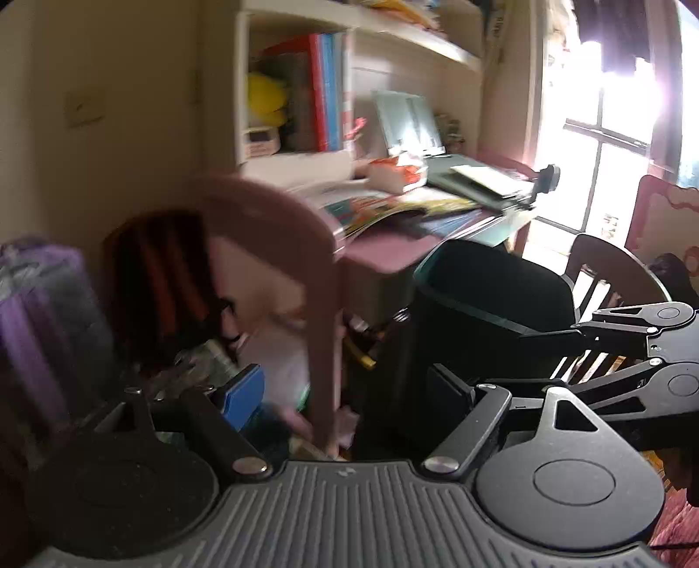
- Where along the depth axis is the spot at (284, 247), counting from the camera? Tell me briefly.
- Looks like 526mm.
- Given the spot at (378, 181) and the spot at (396, 267), return the one closer to the camera. Answer in a sentence.
- The spot at (396, 267) is in front.
- Which is nearest the camera out of the spot at (266, 429) and the spot at (205, 327)? Answer in a sentence.
- The closer one is the spot at (266, 429).
- If you stretched a string from the spot at (266, 429) straight to the spot at (205, 327), how long would it be? Answer in a sentence.
- The distance is about 306mm.
- How far away from the viewer does the spot at (338, 314) sit? Tell me briefly.
- 487mm.
- I'd like the distance from the camera to the spot at (441, 223). Tell me briefly.
- 549mm, roughly.
- Work out how far the spot at (338, 314) is from the spot at (378, 181). Tell me briefly.
- About 320mm apart.
